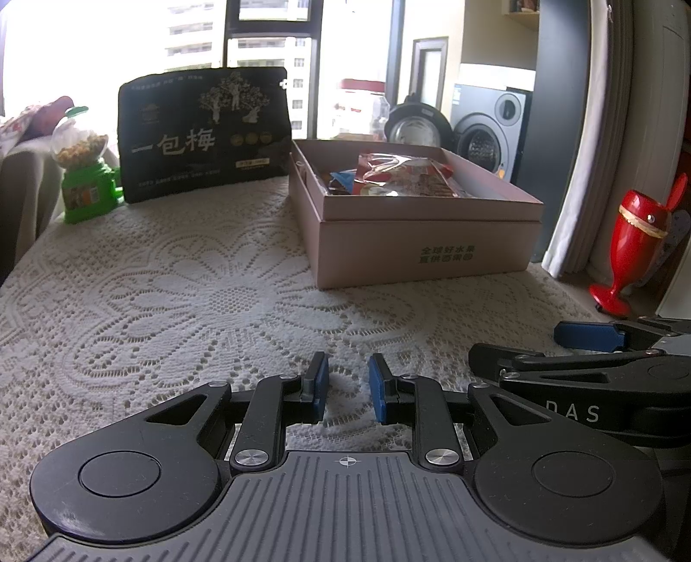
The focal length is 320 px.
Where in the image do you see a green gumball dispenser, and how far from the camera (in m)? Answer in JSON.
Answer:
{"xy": [89, 173], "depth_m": 0.292}

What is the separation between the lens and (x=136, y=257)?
0.814 ft

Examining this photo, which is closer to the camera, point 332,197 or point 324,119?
point 332,197

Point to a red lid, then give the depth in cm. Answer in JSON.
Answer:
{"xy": [362, 85], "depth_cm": 37.6}

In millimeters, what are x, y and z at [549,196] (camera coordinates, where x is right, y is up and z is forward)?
(972, 427, 1290)

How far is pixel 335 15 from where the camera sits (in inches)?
73.64

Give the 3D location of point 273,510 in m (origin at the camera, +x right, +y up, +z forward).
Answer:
(-0.013, -0.039, 0.045)

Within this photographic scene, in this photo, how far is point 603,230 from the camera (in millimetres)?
1216

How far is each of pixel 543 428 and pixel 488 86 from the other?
200.0cm

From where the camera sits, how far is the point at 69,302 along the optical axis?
18.7cm

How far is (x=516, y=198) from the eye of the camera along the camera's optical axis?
27.1 cm

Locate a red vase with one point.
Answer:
(635, 242)

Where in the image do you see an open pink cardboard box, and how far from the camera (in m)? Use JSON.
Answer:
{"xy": [415, 251], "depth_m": 0.228}

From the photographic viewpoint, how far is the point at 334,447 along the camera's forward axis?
0.13m

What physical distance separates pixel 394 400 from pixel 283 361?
0.286 ft

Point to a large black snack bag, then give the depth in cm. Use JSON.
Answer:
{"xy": [203, 134], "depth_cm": 35.3}

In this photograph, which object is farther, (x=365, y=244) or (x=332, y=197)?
(x=365, y=244)

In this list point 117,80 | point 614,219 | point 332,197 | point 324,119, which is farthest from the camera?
point 324,119

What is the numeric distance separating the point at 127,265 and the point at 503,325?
30.5cm

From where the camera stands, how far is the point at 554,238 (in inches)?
50.08

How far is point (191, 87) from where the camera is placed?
0.32m

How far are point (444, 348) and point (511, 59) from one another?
1.95 metres
